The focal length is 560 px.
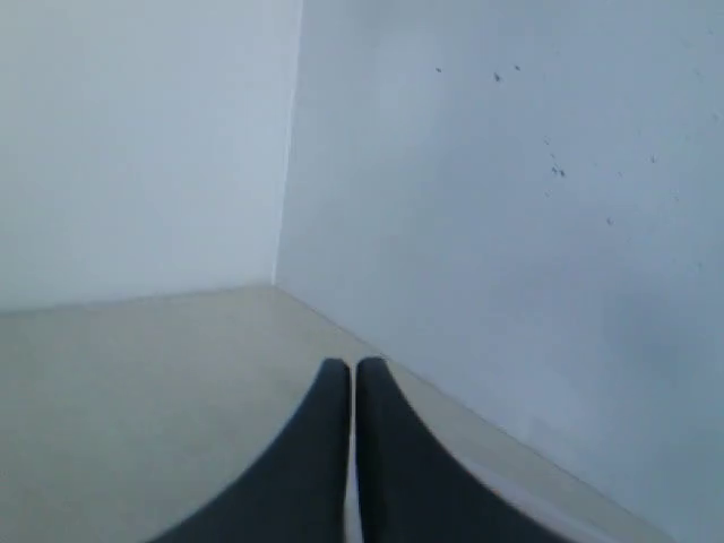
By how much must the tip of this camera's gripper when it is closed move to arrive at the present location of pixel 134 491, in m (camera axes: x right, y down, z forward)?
(-0.198, 0.183, 0.375)

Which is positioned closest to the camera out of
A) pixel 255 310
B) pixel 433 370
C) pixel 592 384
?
pixel 592 384

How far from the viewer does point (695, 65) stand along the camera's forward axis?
504mm

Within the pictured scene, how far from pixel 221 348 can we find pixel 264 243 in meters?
0.254

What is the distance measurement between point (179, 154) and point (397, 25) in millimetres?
365

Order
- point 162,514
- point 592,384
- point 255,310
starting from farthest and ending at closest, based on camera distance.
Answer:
point 255,310, point 592,384, point 162,514

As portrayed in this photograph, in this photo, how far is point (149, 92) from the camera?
77.2 cm

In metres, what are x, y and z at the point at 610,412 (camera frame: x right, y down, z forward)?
(0.262, 0.173, 0.590)

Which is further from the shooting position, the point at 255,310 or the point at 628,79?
the point at 255,310

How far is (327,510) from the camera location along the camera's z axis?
0.066 meters

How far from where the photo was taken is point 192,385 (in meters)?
0.688

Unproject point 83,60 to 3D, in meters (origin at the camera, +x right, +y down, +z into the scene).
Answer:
(-0.347, -0.234, 0.704)

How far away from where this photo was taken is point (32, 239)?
2.409ft

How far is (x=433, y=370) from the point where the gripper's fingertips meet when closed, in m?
0.662

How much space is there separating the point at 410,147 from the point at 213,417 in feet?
1.378

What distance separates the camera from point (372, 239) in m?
0.824

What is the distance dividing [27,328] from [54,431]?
0.265 m

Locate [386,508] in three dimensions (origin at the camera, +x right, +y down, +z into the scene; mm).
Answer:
(3, 31, 66)

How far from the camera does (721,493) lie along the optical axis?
20.56 inches

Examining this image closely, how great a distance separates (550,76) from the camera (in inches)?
23.71

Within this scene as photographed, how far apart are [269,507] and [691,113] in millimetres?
562

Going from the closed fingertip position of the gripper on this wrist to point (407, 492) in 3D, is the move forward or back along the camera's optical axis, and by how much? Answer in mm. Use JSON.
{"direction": "back", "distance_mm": 50}

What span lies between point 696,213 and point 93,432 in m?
0.616

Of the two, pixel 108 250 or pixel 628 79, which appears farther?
pixel 108 250

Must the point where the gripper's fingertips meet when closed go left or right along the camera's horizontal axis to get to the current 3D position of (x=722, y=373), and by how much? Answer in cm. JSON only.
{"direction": "right", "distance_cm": 33.1}

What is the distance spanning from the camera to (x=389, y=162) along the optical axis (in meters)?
0.785

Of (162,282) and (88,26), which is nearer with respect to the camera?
(88,26)
